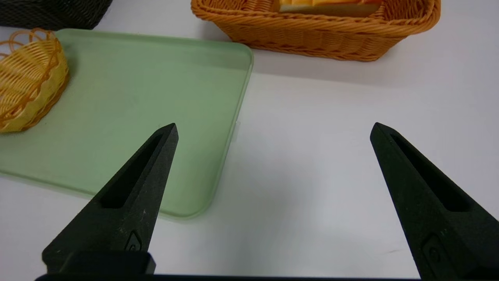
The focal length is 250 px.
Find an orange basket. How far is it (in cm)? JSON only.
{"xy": [319, 35], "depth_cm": 32.3}
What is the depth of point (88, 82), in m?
0.406
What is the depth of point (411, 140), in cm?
30.5
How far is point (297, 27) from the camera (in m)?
0.297
